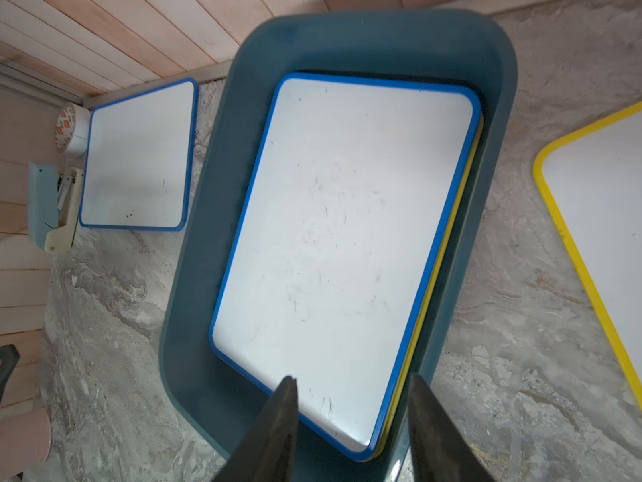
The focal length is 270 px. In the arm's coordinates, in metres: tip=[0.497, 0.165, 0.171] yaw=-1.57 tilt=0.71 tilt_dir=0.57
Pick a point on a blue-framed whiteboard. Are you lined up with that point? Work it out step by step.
Blue-framed whiteboard: pixel (338, 229)
Spot straight below the gripper: (424, 326)
Gap right in the image ≈ -0.076 m
Gap up in the image ≈ 0.074 m
Image right, in the arm's axes = (cos(yaw), sin(yaw)) = (cos(-1.57), sin(-1.57)) = (0.001, -1.000)
Image up, in the arm's axes = (-sin(yaw), cos(yaw)) = (1.000, 0.001)
Move = gap right × image right + gap up × image up = -0.076 × (0.001, -1.000) + 0.074 × (1.000, 0.001) = (0.074, 0.076) m
New position = tip + move = (0.497, 0.165) + (0.074, 0.076) = (0.571, 0.241) m
Distance to move = √(0.074² + 0.076²) = 0.106 m
Lined up (within 0.02 m)? 0.106 ≥ 0.02, so no
